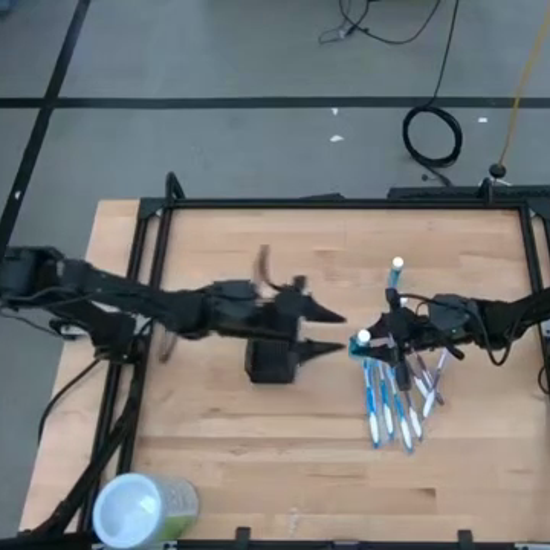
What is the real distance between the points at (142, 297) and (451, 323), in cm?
46.9
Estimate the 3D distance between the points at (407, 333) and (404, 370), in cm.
6.7
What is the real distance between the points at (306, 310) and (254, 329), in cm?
10.2
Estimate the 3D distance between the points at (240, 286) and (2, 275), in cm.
32.5
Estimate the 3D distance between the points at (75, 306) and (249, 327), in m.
0.288
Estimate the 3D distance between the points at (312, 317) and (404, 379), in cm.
18.9
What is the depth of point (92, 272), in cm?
69.1
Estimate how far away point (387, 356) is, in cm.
81.4
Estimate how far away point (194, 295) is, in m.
0.779
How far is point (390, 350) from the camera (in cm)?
83.2
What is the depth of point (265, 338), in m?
0.795
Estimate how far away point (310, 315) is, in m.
0.845
